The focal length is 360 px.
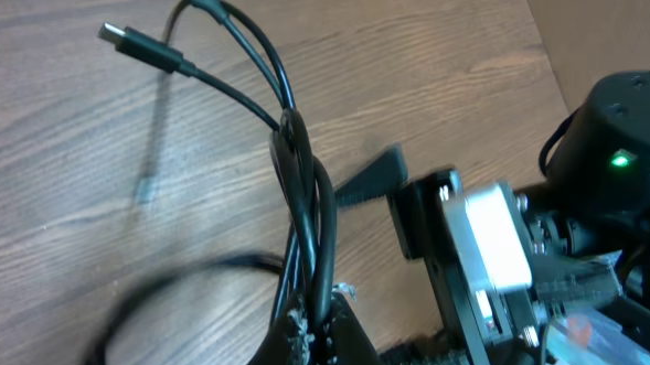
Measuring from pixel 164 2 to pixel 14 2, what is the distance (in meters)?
0.148

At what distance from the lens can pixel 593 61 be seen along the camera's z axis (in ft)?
2.367

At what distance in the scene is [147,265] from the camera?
39.6cm

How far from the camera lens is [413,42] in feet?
2.006

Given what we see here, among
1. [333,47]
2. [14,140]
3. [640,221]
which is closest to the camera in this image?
[640,221]

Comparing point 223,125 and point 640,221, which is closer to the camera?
point 640,221

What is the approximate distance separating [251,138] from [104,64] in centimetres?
18.3

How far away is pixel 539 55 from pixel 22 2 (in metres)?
0.879

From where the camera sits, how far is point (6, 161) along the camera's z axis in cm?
35.2

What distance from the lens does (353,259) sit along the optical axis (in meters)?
0.511

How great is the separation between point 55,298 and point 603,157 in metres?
0.463

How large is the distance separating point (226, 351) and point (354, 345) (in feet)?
1.361

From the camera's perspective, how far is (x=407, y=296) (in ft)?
1.784

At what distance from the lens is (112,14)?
0.410m

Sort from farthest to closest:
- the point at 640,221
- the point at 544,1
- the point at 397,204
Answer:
the point at 544,1
the point at 397,204
the point at 640,221

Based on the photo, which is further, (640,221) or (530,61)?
(530,61)

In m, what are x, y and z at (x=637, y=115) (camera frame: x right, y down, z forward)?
(0.144, -0.031, 0.164)

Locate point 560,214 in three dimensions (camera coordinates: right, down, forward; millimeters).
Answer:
(137, 19, 208)

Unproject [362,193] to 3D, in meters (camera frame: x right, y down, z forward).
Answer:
(0.022, 0.006, 0.212)

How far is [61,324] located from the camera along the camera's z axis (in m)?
0.356

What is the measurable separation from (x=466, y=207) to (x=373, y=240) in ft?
1.289

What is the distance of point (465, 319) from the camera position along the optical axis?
0.185 meters

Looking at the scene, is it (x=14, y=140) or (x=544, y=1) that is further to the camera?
(x=544, y=1)
